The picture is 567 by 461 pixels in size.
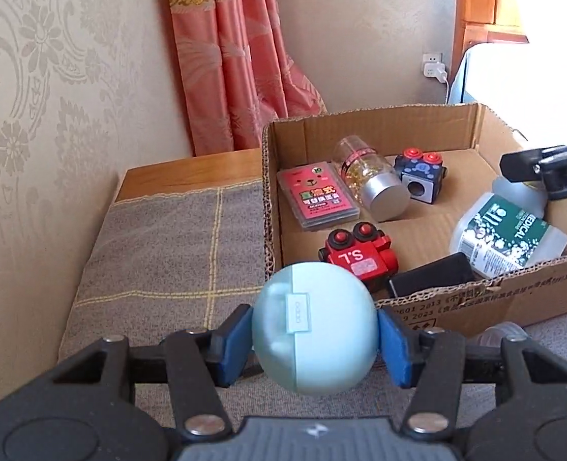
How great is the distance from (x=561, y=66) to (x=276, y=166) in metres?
1.189

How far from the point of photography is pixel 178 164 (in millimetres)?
483

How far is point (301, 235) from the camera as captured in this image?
1.098 feet

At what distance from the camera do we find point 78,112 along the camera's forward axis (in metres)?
0.381

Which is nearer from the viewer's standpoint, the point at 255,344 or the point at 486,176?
the point at 255,344

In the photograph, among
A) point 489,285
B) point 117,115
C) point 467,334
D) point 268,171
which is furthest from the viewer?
point 117,115

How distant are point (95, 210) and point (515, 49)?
1342 millimetres

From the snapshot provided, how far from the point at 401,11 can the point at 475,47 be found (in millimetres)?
325

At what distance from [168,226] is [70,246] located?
0.359ft

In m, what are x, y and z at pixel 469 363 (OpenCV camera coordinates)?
(0.049, 0.036, 0.089)

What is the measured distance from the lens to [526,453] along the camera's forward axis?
0.148ft

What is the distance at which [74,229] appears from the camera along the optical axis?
14.27 inches

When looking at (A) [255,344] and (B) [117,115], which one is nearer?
(A) [255,344]

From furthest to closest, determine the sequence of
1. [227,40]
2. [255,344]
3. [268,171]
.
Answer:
[227,40] > [268,171] > [255,344]

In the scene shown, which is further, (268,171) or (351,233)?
(268,171)

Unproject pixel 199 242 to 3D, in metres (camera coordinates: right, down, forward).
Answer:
(-0.082, 0.012, 0.364)

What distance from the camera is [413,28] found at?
4.205ft

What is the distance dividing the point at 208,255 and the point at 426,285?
0.198 m

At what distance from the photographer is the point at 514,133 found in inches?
12.83

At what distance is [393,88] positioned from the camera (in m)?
1.452

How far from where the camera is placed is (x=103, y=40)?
1.441ft

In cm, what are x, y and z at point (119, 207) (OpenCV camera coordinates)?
(-19.7, -2.7, 42.6)

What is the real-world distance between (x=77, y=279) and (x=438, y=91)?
5.125ft
